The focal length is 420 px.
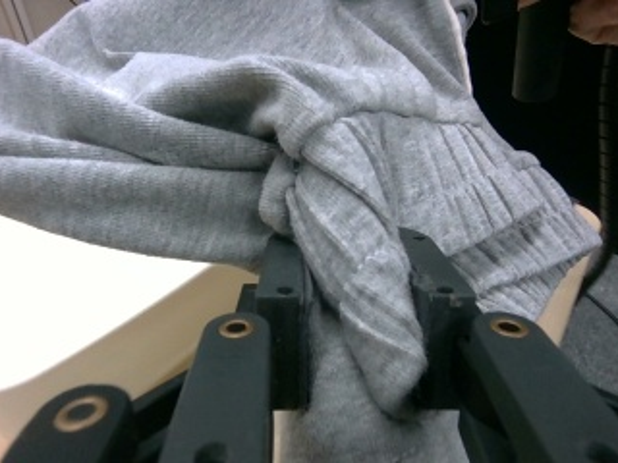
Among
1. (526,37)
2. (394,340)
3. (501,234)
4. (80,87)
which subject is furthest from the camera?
(526,37)

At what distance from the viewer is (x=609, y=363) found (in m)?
1.15

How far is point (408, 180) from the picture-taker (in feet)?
0.38

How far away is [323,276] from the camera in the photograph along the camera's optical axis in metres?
0.09

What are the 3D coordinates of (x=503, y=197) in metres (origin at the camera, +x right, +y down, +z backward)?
(0.056, -0.010, -0.120)

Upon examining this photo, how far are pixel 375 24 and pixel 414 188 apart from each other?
0.210 ft

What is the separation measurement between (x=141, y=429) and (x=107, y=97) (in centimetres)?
7.2

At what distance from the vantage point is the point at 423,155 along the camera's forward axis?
4.75 inches

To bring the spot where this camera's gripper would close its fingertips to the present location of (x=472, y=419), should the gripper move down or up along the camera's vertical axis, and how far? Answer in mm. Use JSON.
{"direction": "down", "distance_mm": 25}

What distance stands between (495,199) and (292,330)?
0.07 meters

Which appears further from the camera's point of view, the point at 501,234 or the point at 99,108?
the point at 501,234

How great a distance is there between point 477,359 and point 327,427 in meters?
0.03

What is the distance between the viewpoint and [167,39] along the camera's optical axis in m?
0.14

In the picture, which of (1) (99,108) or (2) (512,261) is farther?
(2) (512,261)

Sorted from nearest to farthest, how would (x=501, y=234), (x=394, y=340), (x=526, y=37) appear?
(x=394, y=340) → (x=501, y=234) → (x=526, y=37)

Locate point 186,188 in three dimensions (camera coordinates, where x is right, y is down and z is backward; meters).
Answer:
(-0.029, -0.010, -0.099)

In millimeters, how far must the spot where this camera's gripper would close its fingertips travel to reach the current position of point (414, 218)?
21

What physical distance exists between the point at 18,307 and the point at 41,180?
272 mm

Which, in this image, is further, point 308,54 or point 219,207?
point 308,54

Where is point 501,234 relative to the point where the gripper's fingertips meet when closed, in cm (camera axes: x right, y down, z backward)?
(4.4, -0.7, -0.5)

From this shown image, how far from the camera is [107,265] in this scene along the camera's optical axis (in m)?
0.35

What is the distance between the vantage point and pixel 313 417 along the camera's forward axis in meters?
0.08

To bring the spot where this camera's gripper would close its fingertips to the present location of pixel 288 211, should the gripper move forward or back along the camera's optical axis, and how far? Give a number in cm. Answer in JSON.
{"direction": "back", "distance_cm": 1.9}

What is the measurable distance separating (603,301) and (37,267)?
152.8cm

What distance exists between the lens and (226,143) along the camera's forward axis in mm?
98

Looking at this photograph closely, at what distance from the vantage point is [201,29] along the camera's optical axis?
0.14m

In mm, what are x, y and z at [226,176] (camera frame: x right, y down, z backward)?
(-20, -13, -102)
